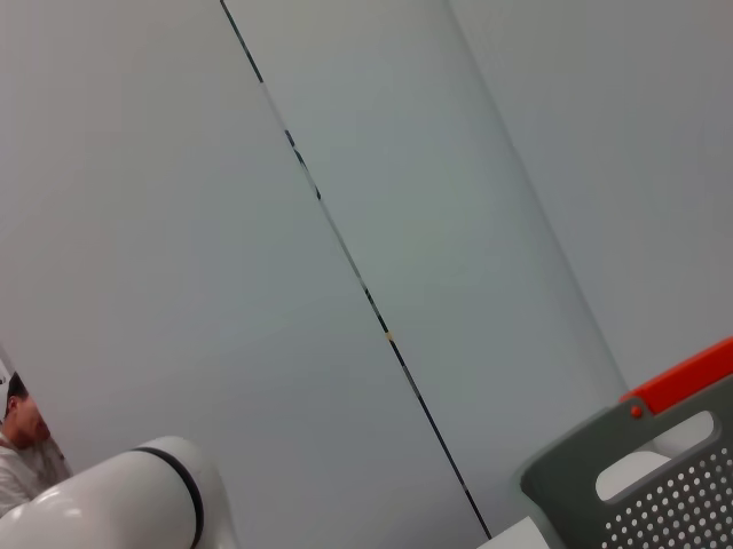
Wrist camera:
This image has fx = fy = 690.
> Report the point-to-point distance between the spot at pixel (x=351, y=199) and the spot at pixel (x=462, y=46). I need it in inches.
Best guess: 8.8 inches.
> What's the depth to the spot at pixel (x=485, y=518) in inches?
Maybe 35.1 inches.
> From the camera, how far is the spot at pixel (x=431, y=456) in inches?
Somewhere near 34.2 inches.
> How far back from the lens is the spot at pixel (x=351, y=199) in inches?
32.4 inches, roughly.
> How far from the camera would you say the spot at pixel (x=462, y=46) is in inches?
About 32.6 inches.
